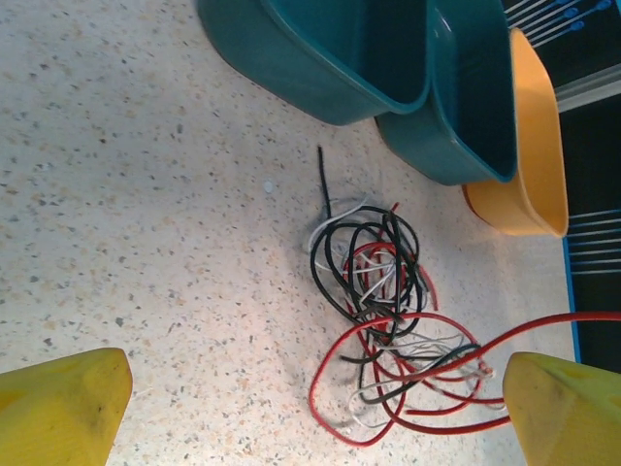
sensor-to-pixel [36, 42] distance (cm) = 16.7
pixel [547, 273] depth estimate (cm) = 59.5
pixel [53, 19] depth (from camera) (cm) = 17.3
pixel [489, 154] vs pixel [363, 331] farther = pixel [489, 154]
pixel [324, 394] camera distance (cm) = 24.8
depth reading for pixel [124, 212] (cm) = 18.2
